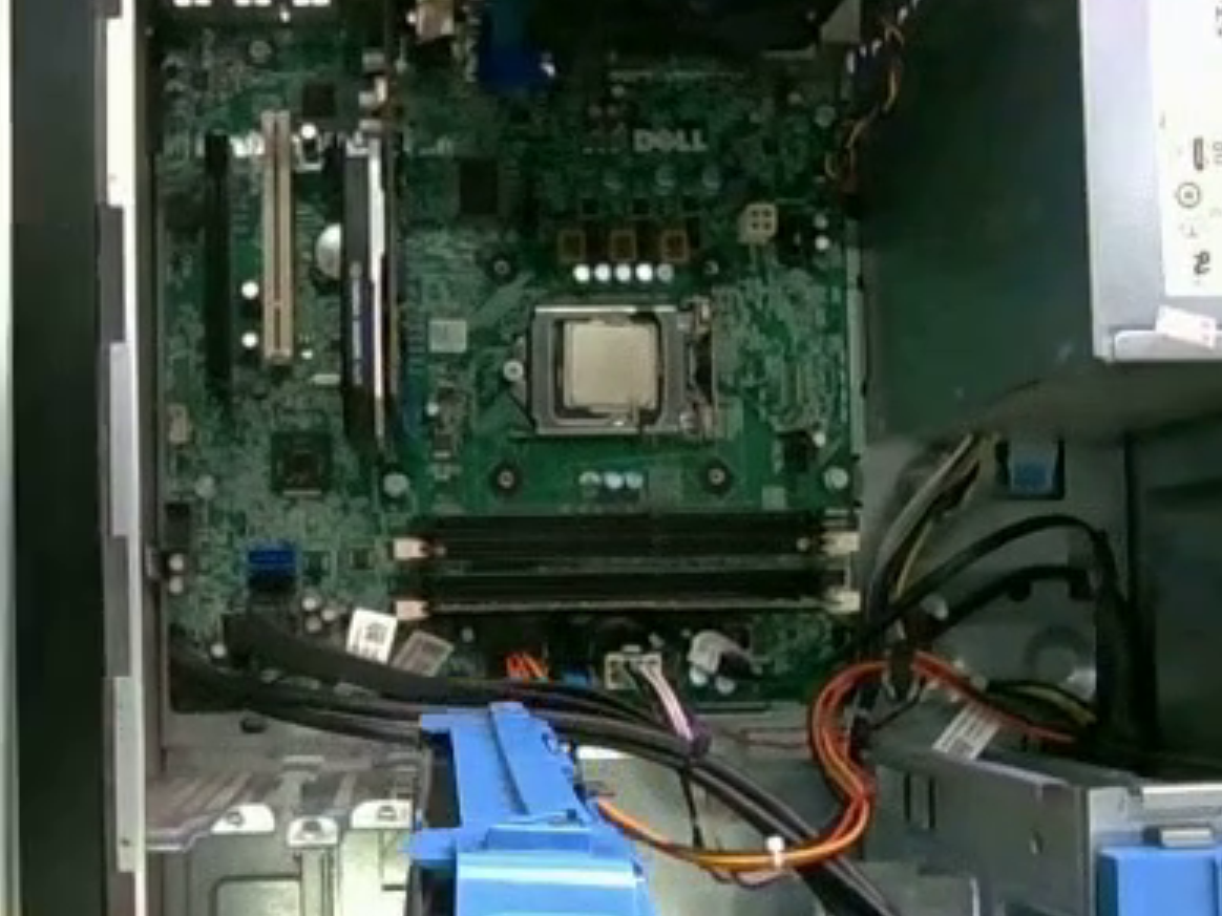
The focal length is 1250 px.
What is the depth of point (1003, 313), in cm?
35.1
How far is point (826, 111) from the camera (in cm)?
44.4
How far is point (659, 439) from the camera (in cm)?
44.0
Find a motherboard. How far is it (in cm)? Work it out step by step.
Location: (505, 347)
Opposite edges: (162, 366), (851, 366)
Size in pixels = 851 - 162 = 689 px
Physical size ≈ 24.4 cm
Depth = focal length · physical size / size in pixels = 1250 · 24.4 / 689 = 44.3 cm
